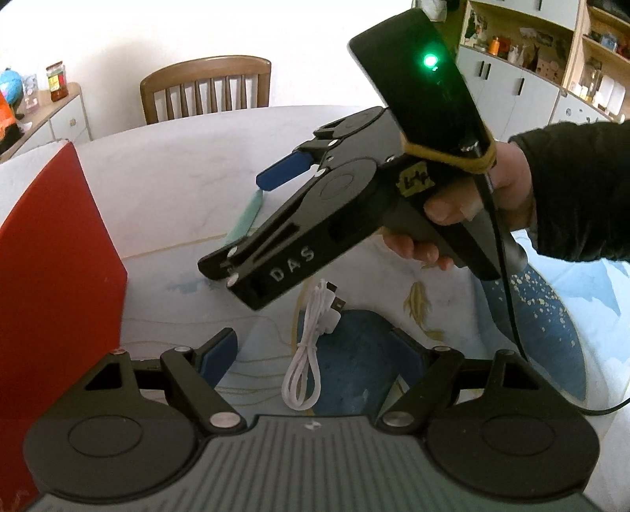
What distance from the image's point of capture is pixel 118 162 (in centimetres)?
29.8

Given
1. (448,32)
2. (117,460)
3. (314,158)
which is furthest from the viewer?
(448,32)

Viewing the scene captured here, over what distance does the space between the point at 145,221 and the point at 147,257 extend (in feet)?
0.151

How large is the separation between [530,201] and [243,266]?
0.166 meters

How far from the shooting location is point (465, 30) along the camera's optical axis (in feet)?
5.288

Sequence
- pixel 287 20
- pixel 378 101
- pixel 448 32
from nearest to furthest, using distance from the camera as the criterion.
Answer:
pixel 287 20 < pixel 378 101 < pixel 448 32

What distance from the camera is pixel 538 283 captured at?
0.213 m

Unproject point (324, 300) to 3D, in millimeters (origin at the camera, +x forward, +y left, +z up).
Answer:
(168, -7, -22)

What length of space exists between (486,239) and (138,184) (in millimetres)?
312

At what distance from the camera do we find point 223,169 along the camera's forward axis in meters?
0.290

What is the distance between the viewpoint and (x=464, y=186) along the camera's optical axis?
0.117 m

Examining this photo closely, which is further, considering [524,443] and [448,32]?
[448,32]

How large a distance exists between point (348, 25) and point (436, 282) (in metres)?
1.117

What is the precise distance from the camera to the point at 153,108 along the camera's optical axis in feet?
2.396

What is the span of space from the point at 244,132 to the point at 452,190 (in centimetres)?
31.8

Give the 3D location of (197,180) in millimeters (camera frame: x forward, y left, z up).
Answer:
(273, 114, 82)

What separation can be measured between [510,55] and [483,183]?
2.641 metres

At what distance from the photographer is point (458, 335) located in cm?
17.4

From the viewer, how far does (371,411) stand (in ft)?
0.452

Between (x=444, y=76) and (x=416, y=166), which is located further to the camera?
(x=416, y=166)

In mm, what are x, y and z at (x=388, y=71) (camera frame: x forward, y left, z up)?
(82, -26, 64)

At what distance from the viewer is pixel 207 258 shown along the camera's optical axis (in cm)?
17.1
